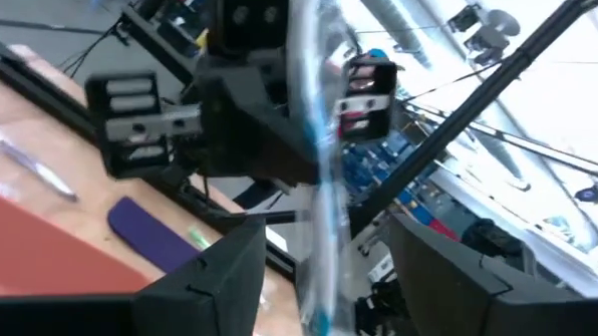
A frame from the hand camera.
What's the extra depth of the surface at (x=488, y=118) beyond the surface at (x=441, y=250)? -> around 4.012 meters
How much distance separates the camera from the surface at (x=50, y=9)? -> around 3.291 meters
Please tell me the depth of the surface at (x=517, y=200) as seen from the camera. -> around 4.196 meters
